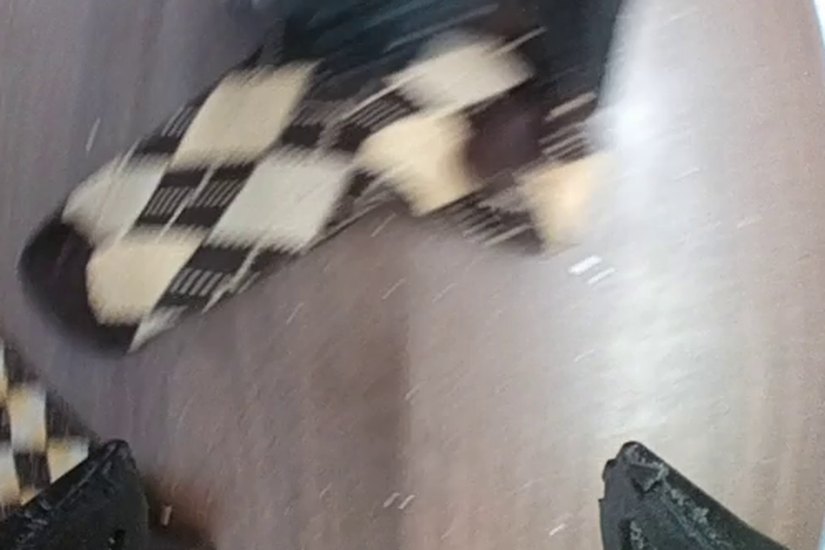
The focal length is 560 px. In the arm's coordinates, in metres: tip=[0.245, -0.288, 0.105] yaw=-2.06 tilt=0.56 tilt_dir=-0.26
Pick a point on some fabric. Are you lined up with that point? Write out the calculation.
Fabric: at (270, 164)
Where the gripper would land: (411, 377)
Gap right in the picture: about -0.049 m
Gap up in the picture: about 0.076 m
Picture right, in the arm's axes = (cos(yaw), sin(yaw)) = (cos(-2.06), sin(-2.06)) = (-0.470, -0.883)
Picture up, in the arm's axes = (-sin(yaw), cos(yaw)) = (0.883, -0.470)
Move = gap right * picture right + gap up * picture up = -0.049 * (-0.470, -0.883) + 0.076 * (0.883, -0.470) = (0.090, 0.008) m
Target = tip + move = (0.245, -0.288) + (0.090, 0.008) = (0.335, -0.280) m
Distance to move = sqrt(0.090^2 + 0.008^2) = 0.090 m
Lined up (within 0.02 m)? 0.090 >= 0.02, so no
